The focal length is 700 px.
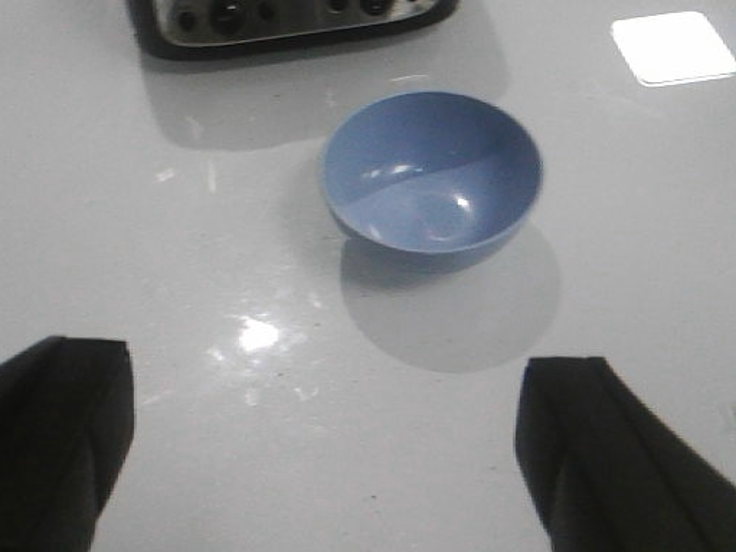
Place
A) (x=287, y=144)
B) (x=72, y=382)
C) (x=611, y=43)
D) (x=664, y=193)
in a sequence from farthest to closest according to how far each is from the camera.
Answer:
(x=611, y=43) > (x=287, y=144) > (x=664, y=193) > (x=72, y=382)

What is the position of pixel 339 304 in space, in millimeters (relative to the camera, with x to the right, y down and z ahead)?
(-18, 18, 433)

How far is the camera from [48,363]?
0.323 feet

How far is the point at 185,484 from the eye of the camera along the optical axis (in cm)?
37.1

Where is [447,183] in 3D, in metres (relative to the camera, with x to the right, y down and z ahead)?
(0.054, -0.063, 0.479)

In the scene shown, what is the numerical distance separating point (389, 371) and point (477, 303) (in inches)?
2.78

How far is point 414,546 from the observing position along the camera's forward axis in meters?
0.354

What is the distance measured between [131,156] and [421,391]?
0.907 feet

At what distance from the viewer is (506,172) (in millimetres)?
453

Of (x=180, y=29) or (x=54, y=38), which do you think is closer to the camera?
(x=180, y=29)

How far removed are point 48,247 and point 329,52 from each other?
0.270 meters

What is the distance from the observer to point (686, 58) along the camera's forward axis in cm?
56.0

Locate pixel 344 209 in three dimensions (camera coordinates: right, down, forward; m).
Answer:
(-0.015, -0.043, 0.455)

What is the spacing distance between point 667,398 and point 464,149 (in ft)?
0.639

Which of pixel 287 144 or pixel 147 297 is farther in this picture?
pixel 287 144

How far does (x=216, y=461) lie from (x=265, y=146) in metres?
0.237

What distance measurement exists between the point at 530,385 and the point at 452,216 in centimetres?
36.7

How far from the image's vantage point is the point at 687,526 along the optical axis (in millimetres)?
77

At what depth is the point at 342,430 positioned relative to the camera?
0.387 metres

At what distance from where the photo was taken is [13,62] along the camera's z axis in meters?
0.577

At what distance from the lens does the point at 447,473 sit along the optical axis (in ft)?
1.225

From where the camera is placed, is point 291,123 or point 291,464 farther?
point 291,123

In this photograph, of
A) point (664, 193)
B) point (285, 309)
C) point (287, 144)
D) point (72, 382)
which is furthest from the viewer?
point (287, 144)
